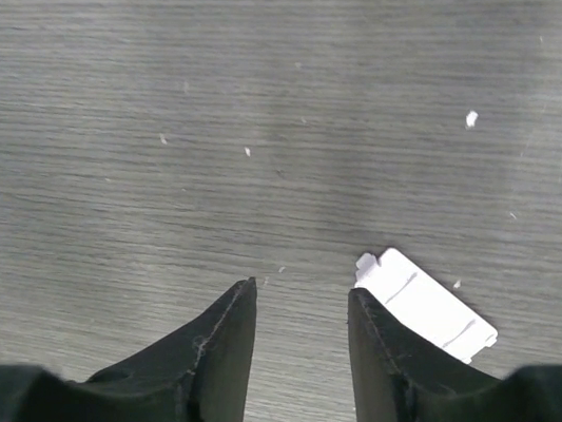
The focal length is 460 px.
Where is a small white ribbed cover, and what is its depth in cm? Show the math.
Pixel: (426, 305)
Endpoints: (361, 257), (482, 349)
Span in the image = √((482 - 361)² + (349 - 257)²) = 152 px
True span ≈ 6.2 cm
Depth = focal length × true span / span in the image = 460 × 6.2 / 152 = 18.8 cm
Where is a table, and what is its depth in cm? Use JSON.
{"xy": [72, 117], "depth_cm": 18.3}
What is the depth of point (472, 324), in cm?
18.1
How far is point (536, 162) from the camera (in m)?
0.154
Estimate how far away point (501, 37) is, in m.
0.142
